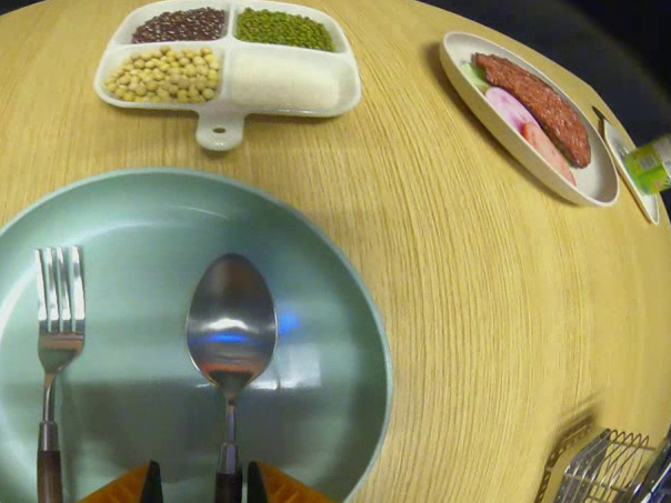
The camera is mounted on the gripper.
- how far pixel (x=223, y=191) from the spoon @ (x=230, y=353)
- Approx. 7.8 centimeters.
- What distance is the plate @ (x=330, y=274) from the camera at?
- Approx. 15.5 centimeters.
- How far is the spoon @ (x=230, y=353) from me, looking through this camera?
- Approx. 14.0 centimeters.
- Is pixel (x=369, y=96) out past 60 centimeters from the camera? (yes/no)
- No.
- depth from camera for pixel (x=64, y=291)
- Approx. 13.2 centimeters.
